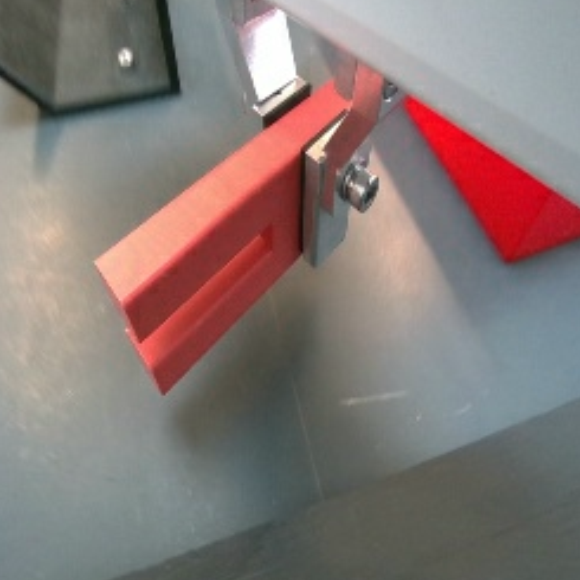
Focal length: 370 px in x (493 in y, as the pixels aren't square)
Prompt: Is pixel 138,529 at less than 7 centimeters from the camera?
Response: Nope.

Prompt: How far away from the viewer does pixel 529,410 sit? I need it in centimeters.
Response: Maybe 15.6 centimeters.

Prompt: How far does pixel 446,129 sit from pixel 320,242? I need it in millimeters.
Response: Around 122 millimeters.

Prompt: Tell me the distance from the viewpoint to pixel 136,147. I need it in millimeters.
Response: Depth: 219 millimeters.

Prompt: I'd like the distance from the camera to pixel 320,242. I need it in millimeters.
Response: Somewhere near 140 millimeters.

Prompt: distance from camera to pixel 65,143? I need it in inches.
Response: Roughly 8.6 inches from the viewpoint.

